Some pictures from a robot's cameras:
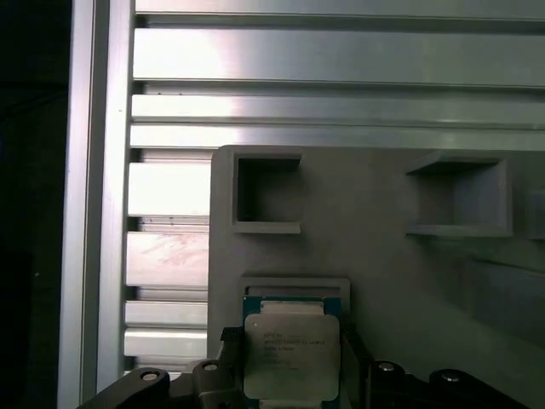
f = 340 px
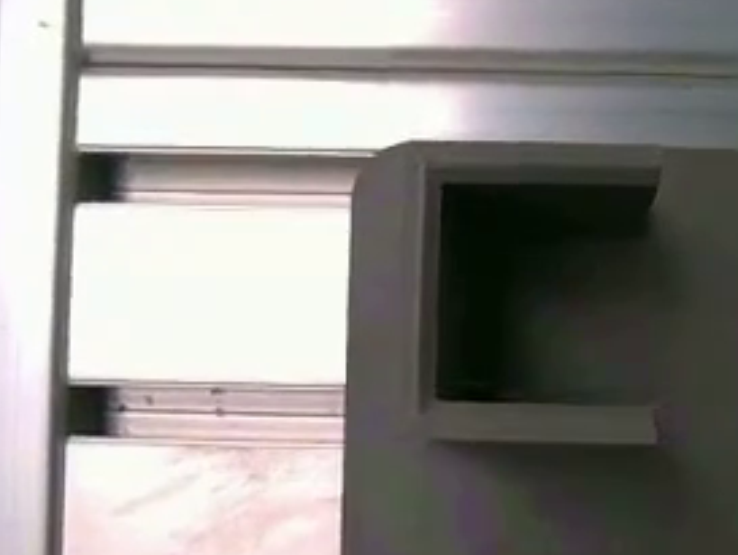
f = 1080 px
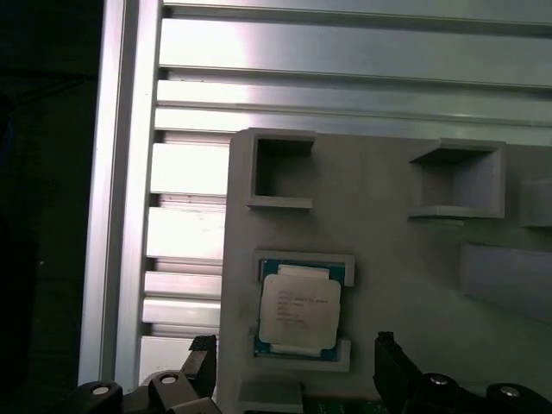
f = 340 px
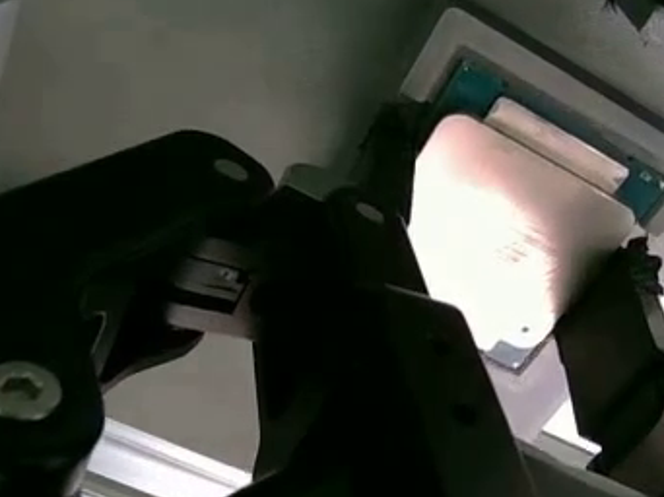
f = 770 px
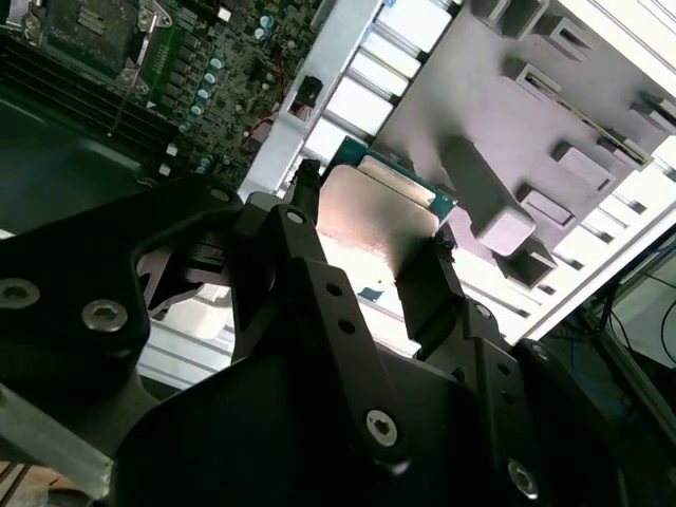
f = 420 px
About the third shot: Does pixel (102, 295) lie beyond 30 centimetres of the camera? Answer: nope
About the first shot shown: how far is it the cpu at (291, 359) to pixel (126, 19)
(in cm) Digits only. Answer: 20.7
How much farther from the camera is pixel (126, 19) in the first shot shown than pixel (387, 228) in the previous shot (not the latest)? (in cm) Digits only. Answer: 8.9
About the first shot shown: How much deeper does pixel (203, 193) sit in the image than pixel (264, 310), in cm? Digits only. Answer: 4.1
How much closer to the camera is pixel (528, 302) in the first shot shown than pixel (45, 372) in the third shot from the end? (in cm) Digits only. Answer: 89.6
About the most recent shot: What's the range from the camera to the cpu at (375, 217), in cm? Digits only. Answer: 14.4
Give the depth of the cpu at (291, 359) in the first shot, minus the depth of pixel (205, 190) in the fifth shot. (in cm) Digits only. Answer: 4.4
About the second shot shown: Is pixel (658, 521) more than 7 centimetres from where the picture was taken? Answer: yep
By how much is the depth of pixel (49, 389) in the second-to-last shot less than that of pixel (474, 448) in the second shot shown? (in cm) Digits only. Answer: 10.1
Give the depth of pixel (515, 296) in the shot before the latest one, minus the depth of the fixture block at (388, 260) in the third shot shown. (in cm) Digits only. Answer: -5.5
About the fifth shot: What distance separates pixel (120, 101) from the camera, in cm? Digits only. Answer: 33.4
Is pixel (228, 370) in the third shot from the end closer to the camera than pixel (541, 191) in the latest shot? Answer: yep
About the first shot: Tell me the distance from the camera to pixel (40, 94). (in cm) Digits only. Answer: 104.6
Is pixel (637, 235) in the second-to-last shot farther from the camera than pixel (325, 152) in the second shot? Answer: nope
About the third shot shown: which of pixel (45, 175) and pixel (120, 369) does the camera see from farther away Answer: pixel (45, 175)
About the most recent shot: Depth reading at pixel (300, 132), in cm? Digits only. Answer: 19.9
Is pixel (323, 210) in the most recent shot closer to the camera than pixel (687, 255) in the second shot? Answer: yep
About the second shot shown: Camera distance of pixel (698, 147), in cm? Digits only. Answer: 17.1
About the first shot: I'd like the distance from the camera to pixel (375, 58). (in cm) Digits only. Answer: 19.5
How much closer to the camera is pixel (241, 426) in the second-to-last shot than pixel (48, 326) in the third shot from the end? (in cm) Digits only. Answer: 84.4
